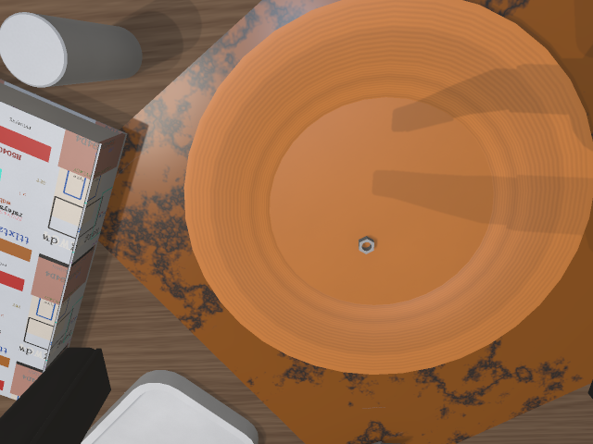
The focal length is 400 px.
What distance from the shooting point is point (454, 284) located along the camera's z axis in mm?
274

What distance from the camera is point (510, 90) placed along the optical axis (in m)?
0.220

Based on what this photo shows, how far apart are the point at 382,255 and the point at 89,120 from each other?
205 mm

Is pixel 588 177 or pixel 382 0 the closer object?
pixel 382 0

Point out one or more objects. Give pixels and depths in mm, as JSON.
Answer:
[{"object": "plate", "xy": [397, 168], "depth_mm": 247}, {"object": "cylinder", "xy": [67, 50], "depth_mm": 164}, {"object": "nut", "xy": [367, 249], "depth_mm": 266}]

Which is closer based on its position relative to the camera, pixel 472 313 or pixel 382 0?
pixel 382 0

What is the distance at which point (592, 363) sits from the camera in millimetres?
300

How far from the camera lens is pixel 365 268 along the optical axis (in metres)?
0.275

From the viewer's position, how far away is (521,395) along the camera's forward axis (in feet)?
1.032

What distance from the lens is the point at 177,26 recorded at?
0.229 meters

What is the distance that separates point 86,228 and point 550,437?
1.280ft

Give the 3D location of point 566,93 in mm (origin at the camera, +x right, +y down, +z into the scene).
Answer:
(145, -69, 216)

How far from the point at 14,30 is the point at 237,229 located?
14.9 cm

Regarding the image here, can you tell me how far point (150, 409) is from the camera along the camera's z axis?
338 millimetres

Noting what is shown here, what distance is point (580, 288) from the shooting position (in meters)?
0.277

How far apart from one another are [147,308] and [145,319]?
0.42 inches

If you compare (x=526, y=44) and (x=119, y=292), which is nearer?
(x=526, y=44)

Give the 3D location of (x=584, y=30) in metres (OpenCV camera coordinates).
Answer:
(0.156, -0.103, 0.218)
